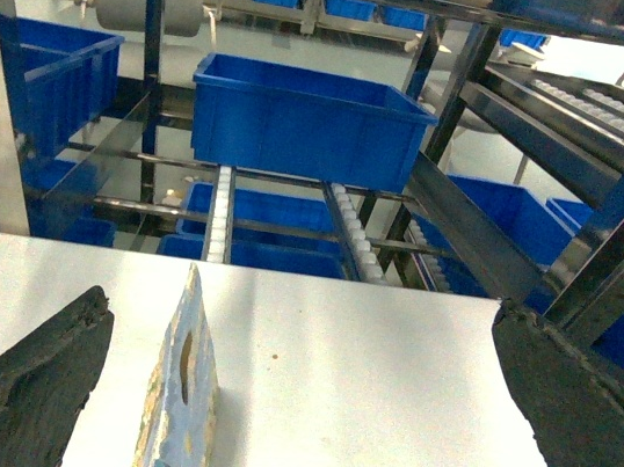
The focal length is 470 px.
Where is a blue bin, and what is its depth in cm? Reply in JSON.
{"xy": [265, 116], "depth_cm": 88.0}
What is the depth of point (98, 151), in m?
0.77
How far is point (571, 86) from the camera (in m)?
1.21
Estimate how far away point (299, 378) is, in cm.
42.5
